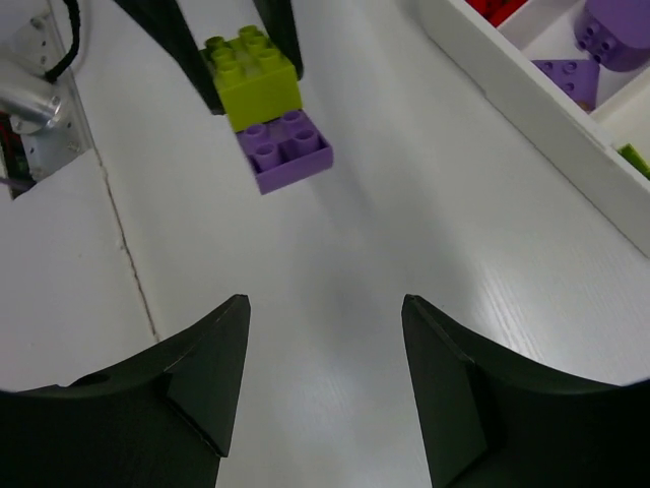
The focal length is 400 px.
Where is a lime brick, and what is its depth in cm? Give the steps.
Pixel: (256, 80)
Endpoints: (217, 87), (291, 62)
Size in pixels = √((291 − 217)² + (87 − 62)²) = 78 px
Real size ≈ 3.1 cm
Distance from the camera = focal length × real size / size in pixels = 400 × 3.1 / 78 = 15.9 cm
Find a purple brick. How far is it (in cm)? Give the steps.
Pixel: (285, 149)
Endpoints: (249, 163), (321, 135)
Size in pixels = √((321 − 249)² + (163 − 135)²) = 77 px
Real size ≈ 3.1 cm
Distance from the camera = focal length × real size / size in pixels = 400 × 3.1 / 77 = 16.1 cm
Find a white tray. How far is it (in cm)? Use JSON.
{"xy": [579, 141], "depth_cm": 24.4}
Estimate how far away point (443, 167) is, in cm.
34.3
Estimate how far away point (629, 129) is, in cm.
30.4
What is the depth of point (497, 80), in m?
0.288
